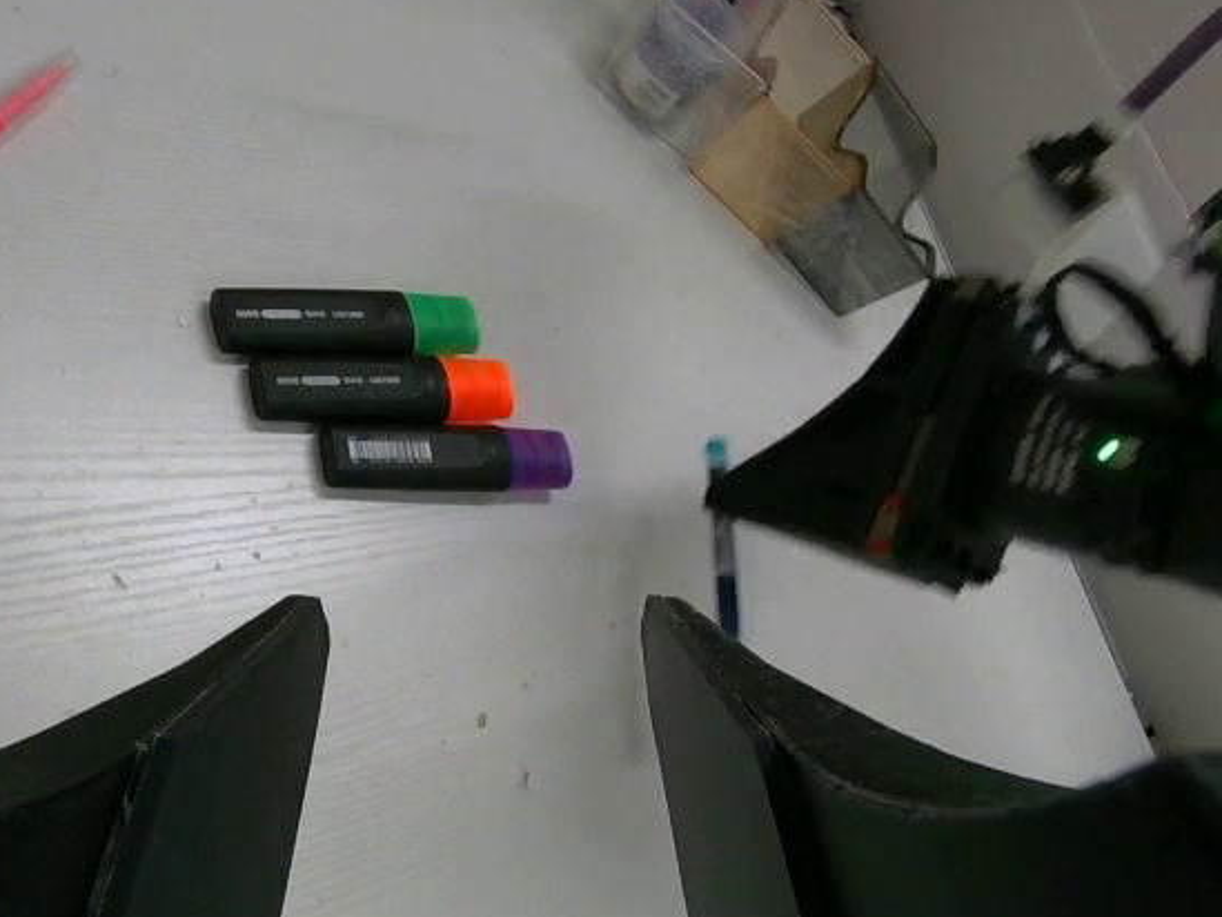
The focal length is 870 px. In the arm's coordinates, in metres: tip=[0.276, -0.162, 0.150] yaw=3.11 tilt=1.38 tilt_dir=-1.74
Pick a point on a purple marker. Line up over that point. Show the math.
Purple marker: pixel (363, 459)
Spot straight below the gripper: (223, 749)
Error right in the image ≈ 0.031 m
Error up in the image ≈ 0.102 m
Image right, in the arm's axes = (cos(yaw), sin(yaw)) = (cos(3.11), sin(3.11)) = (-1.000, 0.032)
Image up, in the arm's axes = (-sin(yaw), cos(yaw)) = (-0.032, -1.000)
Move = error right × image right + error up × image up = 0.031 × (-1.000, 0.032) + 0.102 × (-0.032, -1.000) = (-0.034, -0.101) m
Target = tip + move = (0.276, -0.162) + (-0.034, -0.101) = (0.242, -0.263) m
Distance to move = √((-0.034)² + (-0.101)²) = 0.107 m
Lined up already (within 0.02 m)? 0.107 ≥ 0.02, so no
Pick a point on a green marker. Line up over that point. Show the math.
Green marker: pixel (254, 321)
Spot straight below the gripper: (223, 749)
Error right in the image ≈ -0.014 m (as if seen from straight overhead; perspective puts the point's pixel right of the landing spot)
Error up in the image ≈ 0.141 m
Image right, in the arm's axes = (cos(yaw), sin(yaw)) = (cos(3.11), sin(3.11)) = (-1.000, 0.032)
Image up, in the arm's axes = (-sin(yaw), cos(yaw)) = (-0.032, -1.000)
Move = error right × image right + error up × image up = -0.014 × (-1.000, 0.032) + 0.141 × (-0.032, -1.000) = (0.009, -0.141) m
Target = tip + move = (0.276, -0.162) + (0.009, -0.141) = (0.285, -0.303) m
Distance to move = √(0.009² + (-0.141)²) = 0.141 m
Lined up already (within 0.02 m)? 0.141 ≥ 0.02, so no
